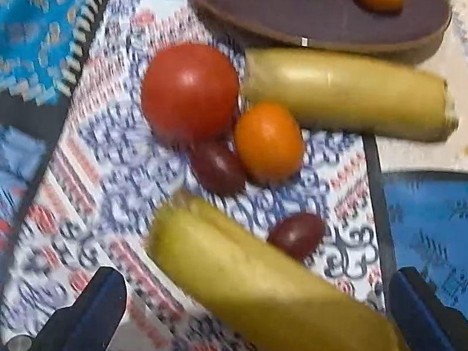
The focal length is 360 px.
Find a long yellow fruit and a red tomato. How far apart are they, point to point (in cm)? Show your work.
Long yellow fruit: at (345, 96), depth ≈ 16.1 cm
Red tomato: at (191, 91), depth ≈ 15.0 cm
Offset across the image ≈ 6.9 cm
Depth offset = 16.1 − 15.0 = 1.1 cm
Straight-line distance = √(offset across the image² + depth offset²) = √(6.9² + 1.1²) = 7.0 cm
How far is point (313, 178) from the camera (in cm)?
16.6
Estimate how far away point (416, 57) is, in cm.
20.6
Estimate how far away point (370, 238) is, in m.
0.151
